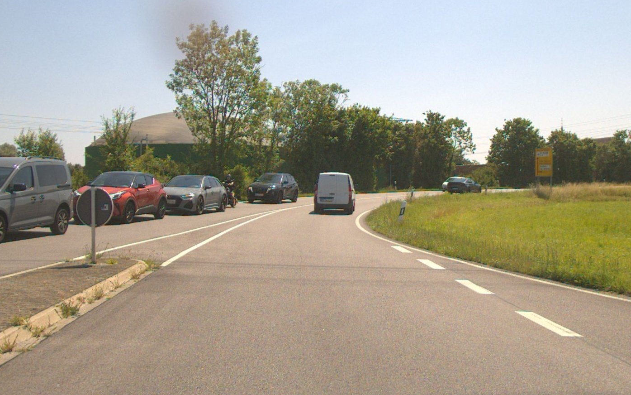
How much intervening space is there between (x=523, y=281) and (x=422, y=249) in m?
5.11

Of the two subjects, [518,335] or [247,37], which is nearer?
[518,335]

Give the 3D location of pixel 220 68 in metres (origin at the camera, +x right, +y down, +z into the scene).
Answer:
(-5.73, -7.45, 44.19)

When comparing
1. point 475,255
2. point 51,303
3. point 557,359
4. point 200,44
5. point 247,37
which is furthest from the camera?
point 247,37

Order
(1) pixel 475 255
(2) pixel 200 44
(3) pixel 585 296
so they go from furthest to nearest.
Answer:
(2) pixel 200 44, (1) pixel 475 255, (3) pixel 585 296

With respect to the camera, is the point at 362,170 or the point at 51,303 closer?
the point at 51,303

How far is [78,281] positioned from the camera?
998cm

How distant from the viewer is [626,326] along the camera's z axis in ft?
27.3

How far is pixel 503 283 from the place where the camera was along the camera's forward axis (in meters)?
11.7

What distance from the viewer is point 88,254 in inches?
543

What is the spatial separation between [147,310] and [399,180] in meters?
67.3

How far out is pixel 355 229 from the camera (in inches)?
911

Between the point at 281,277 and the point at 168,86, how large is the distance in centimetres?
3379

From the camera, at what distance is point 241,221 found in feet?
83.1

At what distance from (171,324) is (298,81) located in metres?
51.8

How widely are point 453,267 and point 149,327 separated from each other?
23.8 ft

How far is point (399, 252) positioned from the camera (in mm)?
16366

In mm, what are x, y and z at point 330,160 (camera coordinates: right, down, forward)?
(1289, -3007, 61624)

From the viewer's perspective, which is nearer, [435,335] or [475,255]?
[435,335]

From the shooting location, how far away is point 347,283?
11.3 m

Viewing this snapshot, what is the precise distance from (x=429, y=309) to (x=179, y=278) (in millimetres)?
4016

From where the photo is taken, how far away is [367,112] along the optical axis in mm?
64513

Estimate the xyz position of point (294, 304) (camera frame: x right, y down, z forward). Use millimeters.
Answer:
(-268, 1276, 9246)
